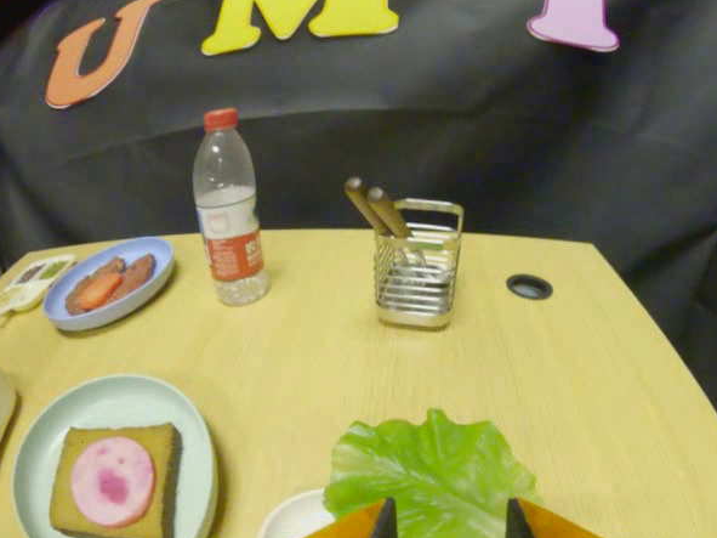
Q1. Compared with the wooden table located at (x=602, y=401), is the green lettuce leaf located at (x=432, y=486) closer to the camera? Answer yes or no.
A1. Yes

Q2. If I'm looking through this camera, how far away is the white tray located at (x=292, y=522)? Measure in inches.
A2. About 7.1 inches

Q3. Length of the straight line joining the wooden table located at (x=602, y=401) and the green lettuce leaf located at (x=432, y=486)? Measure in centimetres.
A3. About 19.0 centimetres

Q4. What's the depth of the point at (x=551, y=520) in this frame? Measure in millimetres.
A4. About 94 millimetres

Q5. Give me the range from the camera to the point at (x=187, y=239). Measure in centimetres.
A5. About 63.5 centimetres

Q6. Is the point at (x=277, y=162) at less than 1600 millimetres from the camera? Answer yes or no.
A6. Yes

